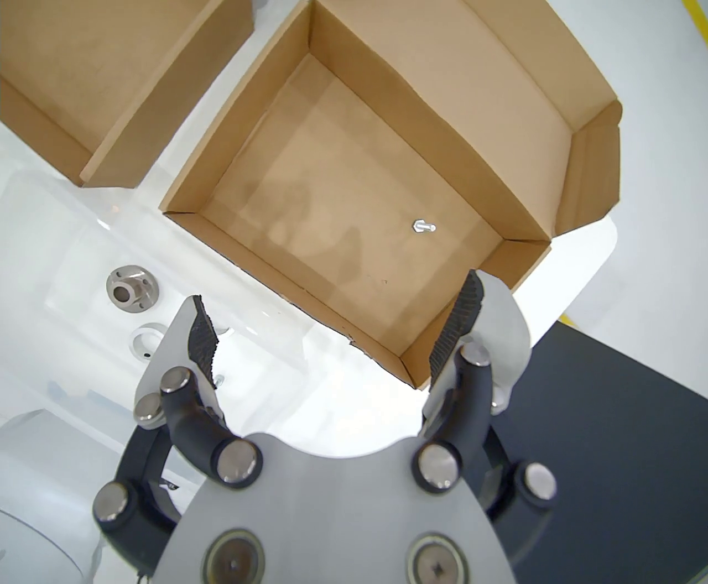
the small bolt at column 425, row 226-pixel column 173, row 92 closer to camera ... pixel column 173, row 92
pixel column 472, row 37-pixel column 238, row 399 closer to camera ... pixel column 472, row 37
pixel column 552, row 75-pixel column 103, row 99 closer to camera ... pixel column 103, row 99
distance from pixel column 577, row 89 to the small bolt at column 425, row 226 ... 10.9 in
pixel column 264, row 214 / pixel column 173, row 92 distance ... 5.2 in
